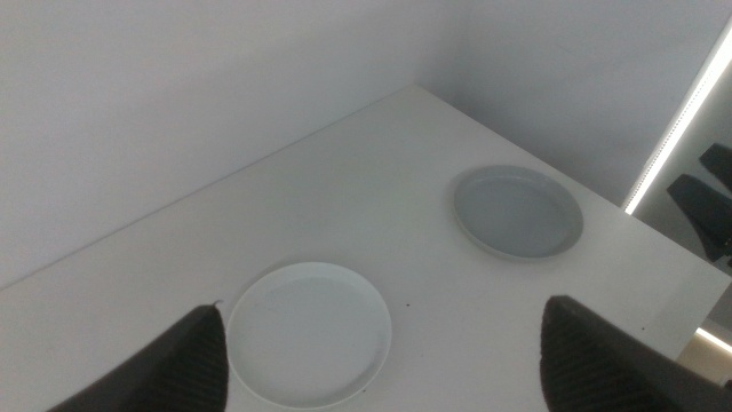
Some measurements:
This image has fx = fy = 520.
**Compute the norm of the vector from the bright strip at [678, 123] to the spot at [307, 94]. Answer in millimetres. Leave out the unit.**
580

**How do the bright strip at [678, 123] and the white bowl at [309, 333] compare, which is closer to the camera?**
white bowl

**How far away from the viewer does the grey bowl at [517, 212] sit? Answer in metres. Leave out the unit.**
0.753

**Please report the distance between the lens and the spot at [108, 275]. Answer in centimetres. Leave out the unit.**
66.5

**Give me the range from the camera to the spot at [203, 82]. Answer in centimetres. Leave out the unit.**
66.4

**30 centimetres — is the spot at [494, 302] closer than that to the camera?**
No

